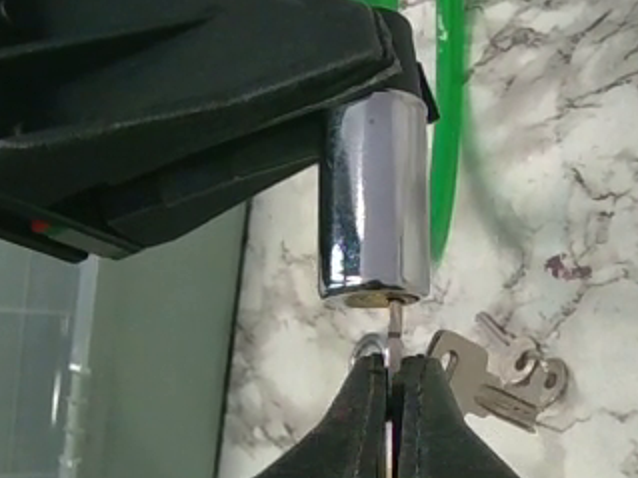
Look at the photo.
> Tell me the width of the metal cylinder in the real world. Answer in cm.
roughly 2.0 cm
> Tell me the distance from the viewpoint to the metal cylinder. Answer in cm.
roughly 14.4 cm
